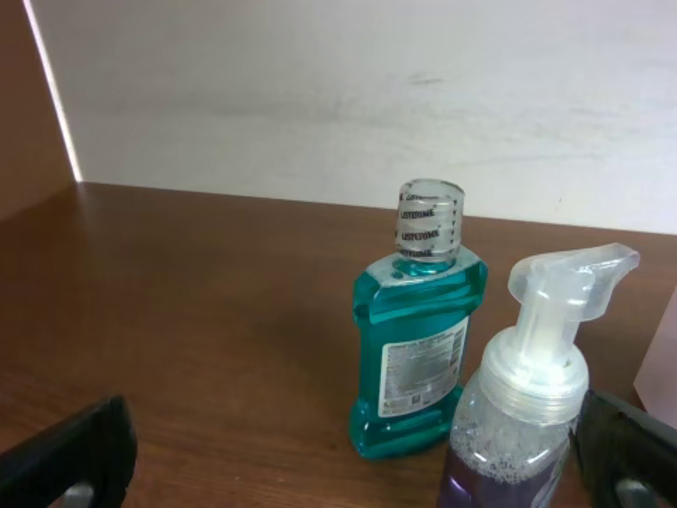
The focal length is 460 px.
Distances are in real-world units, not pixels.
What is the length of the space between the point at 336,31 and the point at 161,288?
1.172 ft

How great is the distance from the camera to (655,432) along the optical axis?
0.233ft

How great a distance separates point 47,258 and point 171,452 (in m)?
0.331

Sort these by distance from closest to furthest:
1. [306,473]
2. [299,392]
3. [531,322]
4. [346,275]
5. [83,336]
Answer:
[531,322] → [306,473] → [299,392] → [83,336] → [346,275]

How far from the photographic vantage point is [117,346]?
15.18 inches

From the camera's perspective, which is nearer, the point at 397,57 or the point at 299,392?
the point at 299,392

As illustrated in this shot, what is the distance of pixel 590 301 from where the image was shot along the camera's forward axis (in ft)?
0.532

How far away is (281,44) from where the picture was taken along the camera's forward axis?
57.0 cm

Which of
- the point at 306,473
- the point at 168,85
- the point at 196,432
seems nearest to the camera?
the point at 306,473

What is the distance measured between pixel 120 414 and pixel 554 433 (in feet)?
0.502

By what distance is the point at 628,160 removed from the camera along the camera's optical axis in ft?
1.763

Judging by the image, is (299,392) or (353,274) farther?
(353,274)

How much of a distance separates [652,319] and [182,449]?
0.416 m

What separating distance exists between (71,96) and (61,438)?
0.721m

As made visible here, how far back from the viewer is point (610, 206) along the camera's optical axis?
56.8 centimetres

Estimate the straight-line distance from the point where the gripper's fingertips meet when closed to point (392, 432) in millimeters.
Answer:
194

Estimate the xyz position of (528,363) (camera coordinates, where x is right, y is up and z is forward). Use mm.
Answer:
(73, -42, 171)

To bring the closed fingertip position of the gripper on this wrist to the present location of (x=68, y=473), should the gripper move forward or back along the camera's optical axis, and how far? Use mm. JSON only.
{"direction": "back", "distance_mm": 19}

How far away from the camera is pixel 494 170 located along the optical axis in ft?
1.903

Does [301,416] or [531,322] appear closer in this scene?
[531,322]

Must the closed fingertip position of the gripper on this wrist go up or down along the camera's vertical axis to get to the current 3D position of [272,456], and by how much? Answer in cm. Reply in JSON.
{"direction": "down", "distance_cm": 9.4}

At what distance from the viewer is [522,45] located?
510 mm

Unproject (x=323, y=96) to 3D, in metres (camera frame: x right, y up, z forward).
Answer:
(-0.018, 0.201, 0.587)

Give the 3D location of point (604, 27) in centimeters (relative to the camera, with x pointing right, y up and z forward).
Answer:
(29.1, 24.8, 48.3)

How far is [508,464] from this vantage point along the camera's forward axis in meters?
0.172

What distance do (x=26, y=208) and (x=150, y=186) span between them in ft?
0.528

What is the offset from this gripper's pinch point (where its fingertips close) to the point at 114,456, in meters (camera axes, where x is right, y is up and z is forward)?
(-0.047, -0.005, -0.005)
